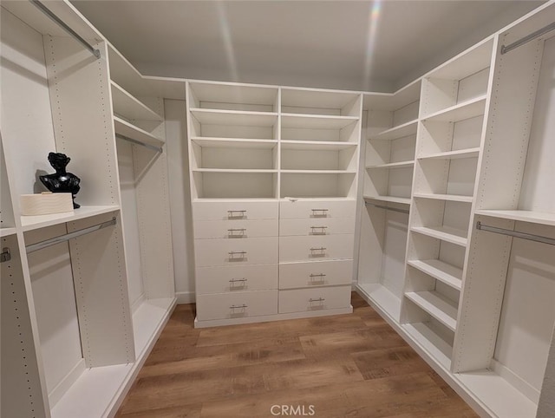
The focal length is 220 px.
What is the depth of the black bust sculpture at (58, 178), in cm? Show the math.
Opposite edges: (50, 152), (79, 208)
Real span ≈ 32.5 cm
Span in pixels = √((79 − 50)² + (208 − 152)²) = 63 px
Depth = focal length × real span ÷ span in pixels = 220 × 32.5 ÷ 63 = 113.5 cm
